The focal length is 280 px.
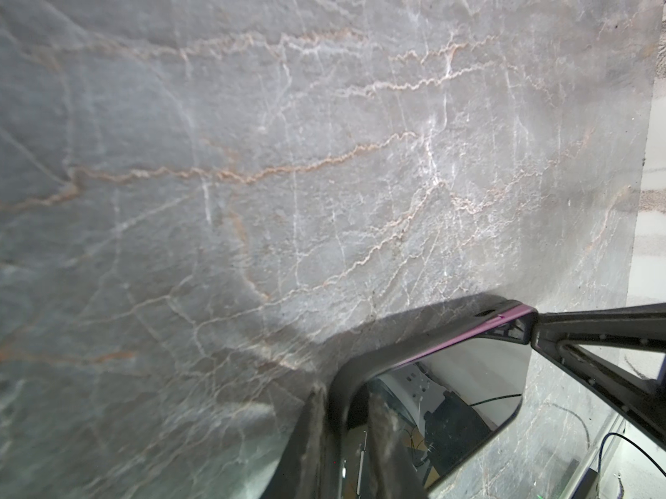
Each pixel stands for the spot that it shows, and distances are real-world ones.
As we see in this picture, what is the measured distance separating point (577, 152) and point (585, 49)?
0.235 feet

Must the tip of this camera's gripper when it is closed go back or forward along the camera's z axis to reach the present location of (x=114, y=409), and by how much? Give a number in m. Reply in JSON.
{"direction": "back", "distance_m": 0.027}

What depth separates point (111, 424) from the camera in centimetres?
6.8

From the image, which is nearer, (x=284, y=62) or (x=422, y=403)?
(x=284, y=62)

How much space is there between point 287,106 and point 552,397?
1.042 ft

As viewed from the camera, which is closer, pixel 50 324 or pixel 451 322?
pixel 50 324

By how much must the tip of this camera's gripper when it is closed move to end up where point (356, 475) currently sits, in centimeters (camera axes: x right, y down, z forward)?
(0.5, 2.9, 1.0)

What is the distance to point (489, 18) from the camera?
13.1 centimetres

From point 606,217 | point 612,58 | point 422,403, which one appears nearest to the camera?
point 422,403

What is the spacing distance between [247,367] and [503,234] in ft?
0.508

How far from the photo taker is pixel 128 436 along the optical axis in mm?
70

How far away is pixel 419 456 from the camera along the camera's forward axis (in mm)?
126

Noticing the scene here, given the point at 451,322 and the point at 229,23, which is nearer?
the point at 229,23

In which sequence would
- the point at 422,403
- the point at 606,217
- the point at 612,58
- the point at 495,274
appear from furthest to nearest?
the point at 606,217 > the point at 612,58 > the point at 495,274 > the point at 422,403

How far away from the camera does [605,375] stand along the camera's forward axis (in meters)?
0.146

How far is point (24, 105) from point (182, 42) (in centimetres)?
3.3

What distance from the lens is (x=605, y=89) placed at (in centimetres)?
23.9

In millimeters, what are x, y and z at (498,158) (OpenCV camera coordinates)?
(92, -47, 150)

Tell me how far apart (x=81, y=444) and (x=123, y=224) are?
0.154 feet

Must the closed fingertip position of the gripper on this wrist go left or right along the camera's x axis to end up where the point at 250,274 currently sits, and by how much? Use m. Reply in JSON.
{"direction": "left", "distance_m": 0.027}

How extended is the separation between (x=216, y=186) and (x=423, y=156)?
8.4 cm

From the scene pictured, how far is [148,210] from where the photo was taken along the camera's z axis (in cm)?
6.7

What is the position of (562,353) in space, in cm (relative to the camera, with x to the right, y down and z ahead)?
(13.3, 5.6, 15.6)

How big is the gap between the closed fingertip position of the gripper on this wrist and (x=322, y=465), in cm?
1.7

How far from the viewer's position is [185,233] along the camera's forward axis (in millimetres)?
72

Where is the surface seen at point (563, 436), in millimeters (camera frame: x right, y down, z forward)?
(240, 182, 281)

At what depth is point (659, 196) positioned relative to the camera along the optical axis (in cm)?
41.3
